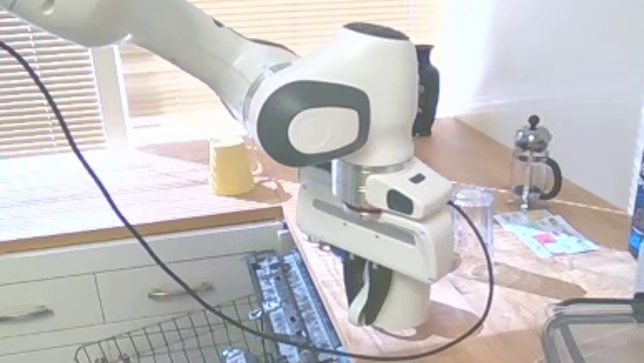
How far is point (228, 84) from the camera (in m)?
0.682
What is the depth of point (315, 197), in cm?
75.9
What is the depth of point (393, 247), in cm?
70.2
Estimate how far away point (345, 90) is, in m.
0.602
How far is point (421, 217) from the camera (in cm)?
64.7
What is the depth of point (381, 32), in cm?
60.9
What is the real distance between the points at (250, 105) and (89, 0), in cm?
17.8
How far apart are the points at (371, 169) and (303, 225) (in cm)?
15.5
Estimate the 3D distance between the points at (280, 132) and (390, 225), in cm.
17.3
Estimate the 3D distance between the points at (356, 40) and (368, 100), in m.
0.056
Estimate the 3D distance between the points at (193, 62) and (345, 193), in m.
0.204
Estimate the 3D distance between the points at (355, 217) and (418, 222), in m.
0.092
